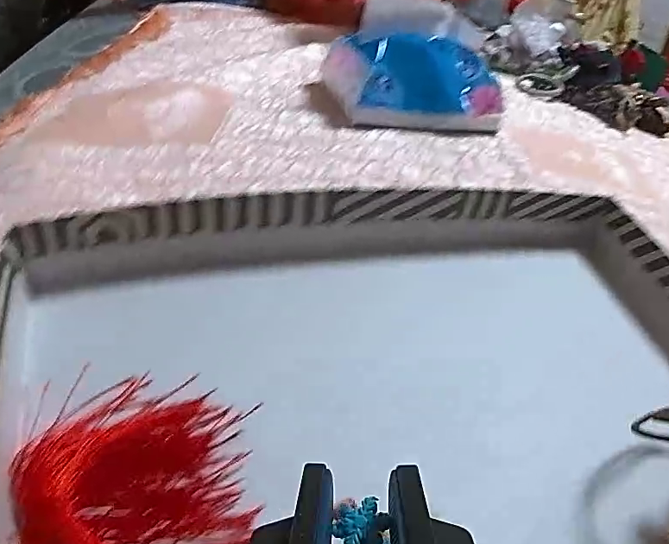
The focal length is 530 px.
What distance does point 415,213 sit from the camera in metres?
0.264

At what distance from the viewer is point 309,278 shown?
0.811 feet

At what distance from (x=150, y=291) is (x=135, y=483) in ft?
0.309

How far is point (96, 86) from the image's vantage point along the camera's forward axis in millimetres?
407

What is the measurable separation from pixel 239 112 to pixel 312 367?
0.818ft

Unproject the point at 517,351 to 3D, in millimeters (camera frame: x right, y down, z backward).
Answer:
(84, 35, -232)

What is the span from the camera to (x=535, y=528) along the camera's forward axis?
6.47 inches

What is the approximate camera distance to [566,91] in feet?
1.920

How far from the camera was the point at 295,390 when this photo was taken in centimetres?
19.8

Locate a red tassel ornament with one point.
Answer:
(122, 491)

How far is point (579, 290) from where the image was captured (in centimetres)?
27.7

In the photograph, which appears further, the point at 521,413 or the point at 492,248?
the point at 492,248

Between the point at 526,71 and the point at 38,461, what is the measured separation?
64.6 cm

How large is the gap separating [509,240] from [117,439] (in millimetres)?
230

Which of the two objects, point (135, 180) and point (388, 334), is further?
point (135, 180)

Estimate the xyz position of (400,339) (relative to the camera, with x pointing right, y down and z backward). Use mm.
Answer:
(28, 29, -226)

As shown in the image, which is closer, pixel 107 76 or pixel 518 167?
pixel 518 167

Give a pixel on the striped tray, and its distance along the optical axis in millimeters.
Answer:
(328,211), 249 millimeters

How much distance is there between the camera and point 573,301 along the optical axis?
268mm
